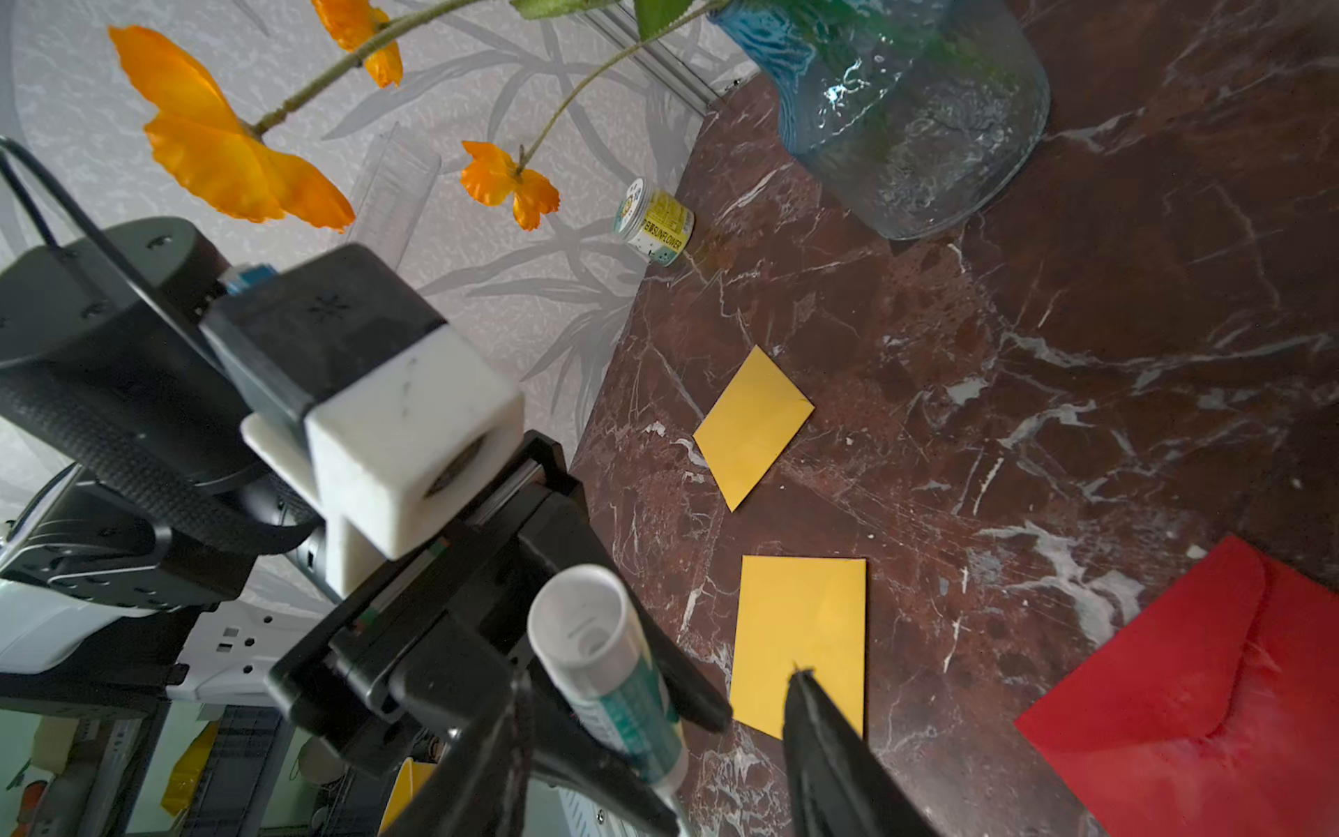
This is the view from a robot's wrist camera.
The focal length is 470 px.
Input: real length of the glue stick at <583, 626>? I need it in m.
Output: 0.060 m
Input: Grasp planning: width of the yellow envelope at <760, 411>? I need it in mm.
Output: 108 mm
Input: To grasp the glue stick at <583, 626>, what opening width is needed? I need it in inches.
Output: 0.8 in
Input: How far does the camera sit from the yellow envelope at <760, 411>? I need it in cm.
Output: 42.2 cm
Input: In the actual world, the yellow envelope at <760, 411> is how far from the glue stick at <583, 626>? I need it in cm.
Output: 33.8 cm
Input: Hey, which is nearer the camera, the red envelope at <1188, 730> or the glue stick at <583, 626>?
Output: The glue stick
